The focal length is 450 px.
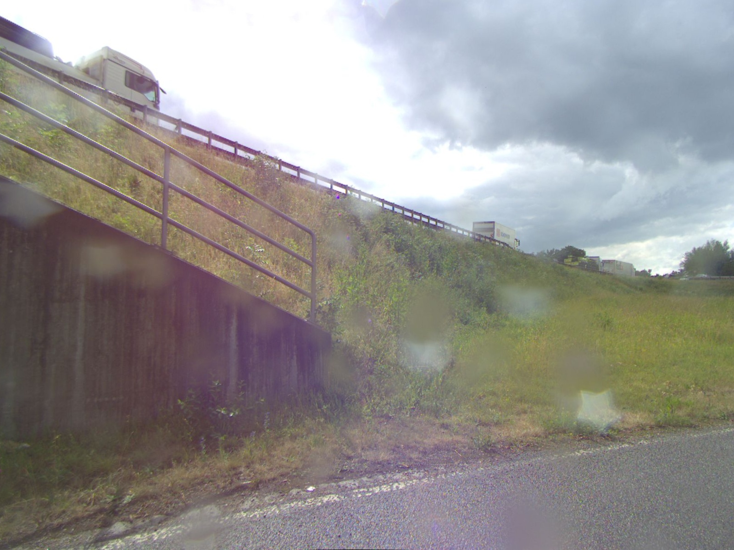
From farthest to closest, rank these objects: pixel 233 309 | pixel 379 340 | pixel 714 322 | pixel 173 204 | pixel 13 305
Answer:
1. pixel 714 322
2. pixel 173 204
3. pixel 379 340
4. pixel 233 309
5. pixel 13 305

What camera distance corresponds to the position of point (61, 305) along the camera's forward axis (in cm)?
455

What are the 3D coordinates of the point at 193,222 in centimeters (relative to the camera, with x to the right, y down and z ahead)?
(-299, -87, 776)

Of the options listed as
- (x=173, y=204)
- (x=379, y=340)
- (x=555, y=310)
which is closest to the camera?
(x=379, y=340)

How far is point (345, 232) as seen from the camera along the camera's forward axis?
1534 centimetres

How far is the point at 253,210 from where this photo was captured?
37.6 feet

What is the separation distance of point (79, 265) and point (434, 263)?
16982mm

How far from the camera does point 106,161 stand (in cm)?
817

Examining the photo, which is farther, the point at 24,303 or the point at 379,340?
the point at 379,340

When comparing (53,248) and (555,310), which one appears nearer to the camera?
(53,248)

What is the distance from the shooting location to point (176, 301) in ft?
16.7

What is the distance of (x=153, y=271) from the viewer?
5.03 m

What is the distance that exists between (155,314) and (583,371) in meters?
7.02

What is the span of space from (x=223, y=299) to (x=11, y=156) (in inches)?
141

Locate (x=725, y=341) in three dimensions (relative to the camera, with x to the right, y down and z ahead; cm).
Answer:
(919, 165, 1175)

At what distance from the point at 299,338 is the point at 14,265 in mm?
3048

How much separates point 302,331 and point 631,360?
6687 millimetres

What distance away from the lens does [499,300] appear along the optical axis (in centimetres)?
1710

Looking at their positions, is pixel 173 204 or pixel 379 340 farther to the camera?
pixel 173 204

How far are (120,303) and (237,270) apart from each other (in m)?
2.34

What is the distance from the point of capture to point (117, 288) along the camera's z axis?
15.7 feet

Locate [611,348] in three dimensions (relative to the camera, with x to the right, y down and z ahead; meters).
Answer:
(5.20, 1.49, 9.68)

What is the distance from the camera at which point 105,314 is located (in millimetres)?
4705
